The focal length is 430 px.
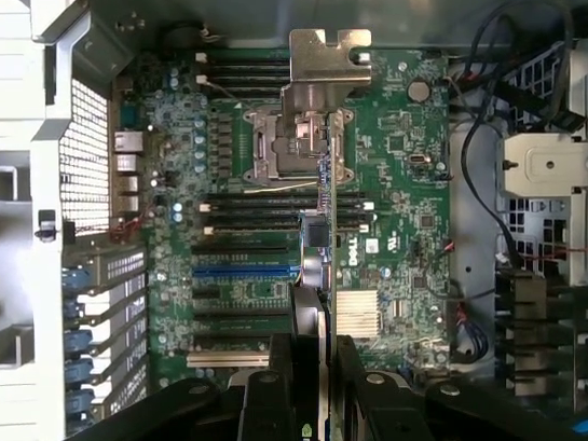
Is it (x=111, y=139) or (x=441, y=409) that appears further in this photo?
(x=111, y=139)

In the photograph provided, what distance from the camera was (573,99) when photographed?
329mm

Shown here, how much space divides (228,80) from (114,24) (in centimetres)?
11.7

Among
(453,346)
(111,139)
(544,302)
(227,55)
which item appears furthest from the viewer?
(453,346)

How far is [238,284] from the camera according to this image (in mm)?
396

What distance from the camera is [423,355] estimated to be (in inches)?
16.13

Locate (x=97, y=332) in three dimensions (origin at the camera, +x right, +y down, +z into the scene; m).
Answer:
(-0.135, 0.077, 0.287)

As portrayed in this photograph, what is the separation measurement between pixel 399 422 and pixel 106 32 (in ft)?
0.966

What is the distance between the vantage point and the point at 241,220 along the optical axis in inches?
15.42

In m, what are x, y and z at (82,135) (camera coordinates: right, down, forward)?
(-0.152, -0.061, 0.299)

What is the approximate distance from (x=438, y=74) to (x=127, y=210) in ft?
1.026

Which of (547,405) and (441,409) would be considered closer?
(441,409)

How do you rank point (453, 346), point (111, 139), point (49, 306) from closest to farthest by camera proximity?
point (49, 306) → point (111, 139) → point (453, 346)

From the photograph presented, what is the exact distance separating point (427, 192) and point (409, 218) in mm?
30

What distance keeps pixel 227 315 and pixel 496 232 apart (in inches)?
10.80

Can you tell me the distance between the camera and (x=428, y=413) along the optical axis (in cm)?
10.4

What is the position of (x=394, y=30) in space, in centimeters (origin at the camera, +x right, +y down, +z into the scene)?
(8.6, -16.2, 36.3)

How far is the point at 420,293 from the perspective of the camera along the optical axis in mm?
408

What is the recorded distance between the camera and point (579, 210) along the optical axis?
13.08 inches

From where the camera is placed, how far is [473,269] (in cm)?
42.3

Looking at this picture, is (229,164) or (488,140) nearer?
(229,164)

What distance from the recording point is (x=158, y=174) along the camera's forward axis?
0.387 metres

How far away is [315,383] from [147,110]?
1.059ft
